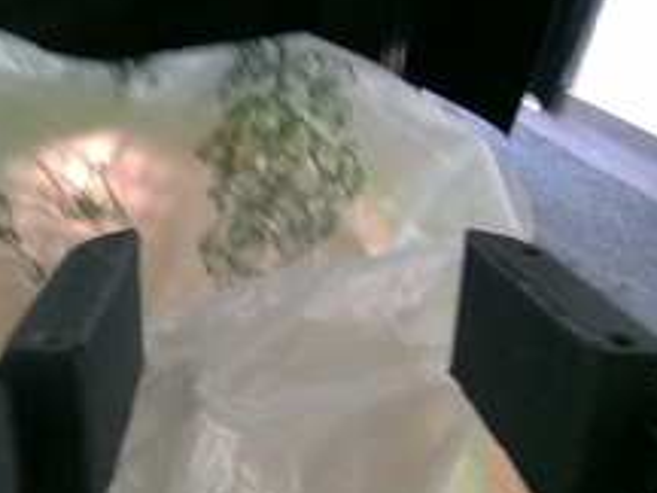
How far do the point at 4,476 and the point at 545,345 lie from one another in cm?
6.3

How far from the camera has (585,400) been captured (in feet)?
0.254

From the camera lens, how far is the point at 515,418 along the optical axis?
0.300 ft

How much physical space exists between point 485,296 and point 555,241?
1.598m

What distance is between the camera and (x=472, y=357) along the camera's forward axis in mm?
104

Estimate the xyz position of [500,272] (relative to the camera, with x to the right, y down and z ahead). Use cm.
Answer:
(2.4, 0.4, 9.6)

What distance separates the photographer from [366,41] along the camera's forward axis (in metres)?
1.660

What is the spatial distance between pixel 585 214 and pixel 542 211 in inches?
3.96

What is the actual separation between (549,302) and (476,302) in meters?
0.017

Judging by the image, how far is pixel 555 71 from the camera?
1.926 metres

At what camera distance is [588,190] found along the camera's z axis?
5.827 feet

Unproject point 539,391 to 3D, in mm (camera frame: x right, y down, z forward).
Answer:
(26, 18, 86)

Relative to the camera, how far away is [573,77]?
1.899 m

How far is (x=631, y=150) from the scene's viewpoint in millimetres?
1885

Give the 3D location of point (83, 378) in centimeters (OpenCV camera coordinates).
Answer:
(-2.8, 1.5, 7.2)

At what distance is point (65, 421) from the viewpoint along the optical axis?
72 mm

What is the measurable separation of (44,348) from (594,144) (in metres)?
2.038
